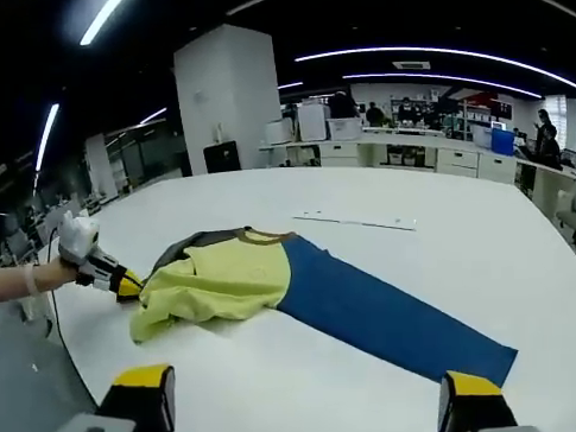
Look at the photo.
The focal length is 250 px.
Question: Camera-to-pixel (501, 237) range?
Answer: 40.0 centimeters

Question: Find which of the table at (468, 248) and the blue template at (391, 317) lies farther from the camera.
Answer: The table

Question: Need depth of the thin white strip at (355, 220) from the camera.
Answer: 56.7 centimeters

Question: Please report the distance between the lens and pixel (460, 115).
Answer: 447.5 centimeters

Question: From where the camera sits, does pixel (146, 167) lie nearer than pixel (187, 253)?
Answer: No

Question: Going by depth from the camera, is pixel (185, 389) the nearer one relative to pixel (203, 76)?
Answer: Yes

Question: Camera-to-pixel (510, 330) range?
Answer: 19.7 centimeters

